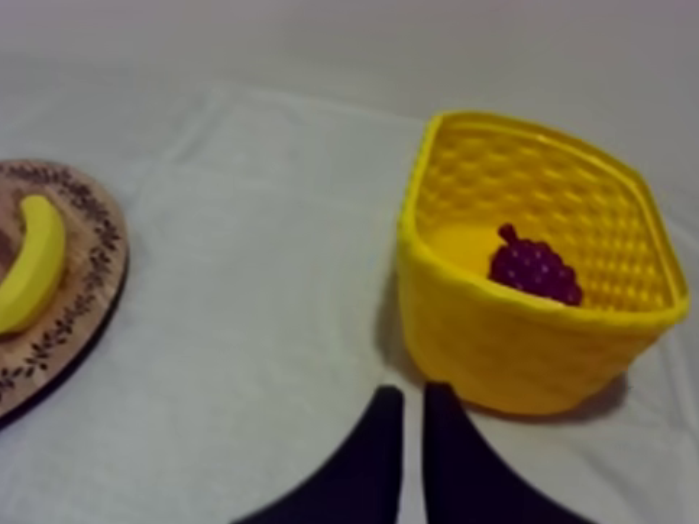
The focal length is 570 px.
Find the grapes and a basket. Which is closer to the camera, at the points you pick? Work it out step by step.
Grapes: at (534, 271), depth ≈ 39.0 cm
Basket: at (513, 348), depth ≈ 29.6 cm
Depths: 29.6 < 39.0
Closer: basket
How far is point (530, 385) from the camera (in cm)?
31.9
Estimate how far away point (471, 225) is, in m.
0.482
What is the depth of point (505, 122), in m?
0.434
